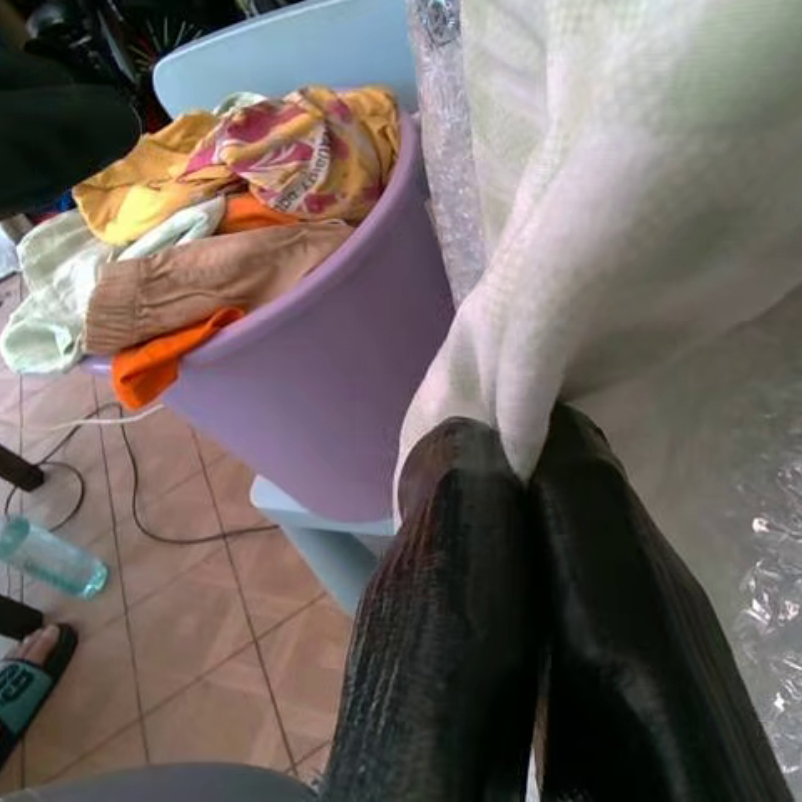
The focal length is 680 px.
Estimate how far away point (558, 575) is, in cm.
6.3
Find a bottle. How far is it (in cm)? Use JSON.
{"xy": [39, 550], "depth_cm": 107.5}
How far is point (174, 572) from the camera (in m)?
1.111
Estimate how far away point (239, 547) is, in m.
1.092
